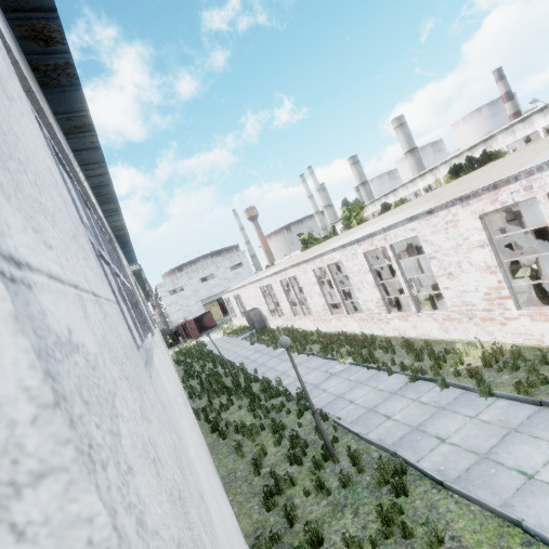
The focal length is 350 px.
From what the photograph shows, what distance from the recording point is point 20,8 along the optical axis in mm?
2913

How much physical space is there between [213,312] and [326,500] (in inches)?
2427

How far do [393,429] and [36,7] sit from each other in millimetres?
10320

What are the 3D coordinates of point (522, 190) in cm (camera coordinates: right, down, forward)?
(655, -222, 907)

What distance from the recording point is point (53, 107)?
165 inches

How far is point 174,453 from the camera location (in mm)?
1362

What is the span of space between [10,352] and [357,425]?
11039 mm

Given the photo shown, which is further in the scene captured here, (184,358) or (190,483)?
(184,358)

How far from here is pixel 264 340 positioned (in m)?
28.1

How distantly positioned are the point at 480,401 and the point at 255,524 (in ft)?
20.7

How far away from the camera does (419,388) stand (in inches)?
422

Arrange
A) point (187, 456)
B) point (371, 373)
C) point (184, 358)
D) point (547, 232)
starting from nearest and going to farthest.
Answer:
point (187, 456), point (371, 373), point (547, 232), point (184, 358)

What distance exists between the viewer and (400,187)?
57986mm

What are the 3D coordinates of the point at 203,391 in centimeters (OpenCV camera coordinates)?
(-424, 700, 2066)

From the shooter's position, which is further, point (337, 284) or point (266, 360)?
point (266, 360)

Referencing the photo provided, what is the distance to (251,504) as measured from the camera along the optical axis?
8.63 metres

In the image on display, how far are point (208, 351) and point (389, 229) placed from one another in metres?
25.7

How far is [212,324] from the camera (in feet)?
201

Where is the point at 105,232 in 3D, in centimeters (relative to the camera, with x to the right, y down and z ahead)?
(-306, -76, 636)

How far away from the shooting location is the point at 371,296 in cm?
1702

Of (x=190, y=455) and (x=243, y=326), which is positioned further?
(x=243, y=326)

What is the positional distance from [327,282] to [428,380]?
119 feet

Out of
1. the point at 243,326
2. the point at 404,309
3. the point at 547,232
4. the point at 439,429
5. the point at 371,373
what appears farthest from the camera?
the point at 243,326
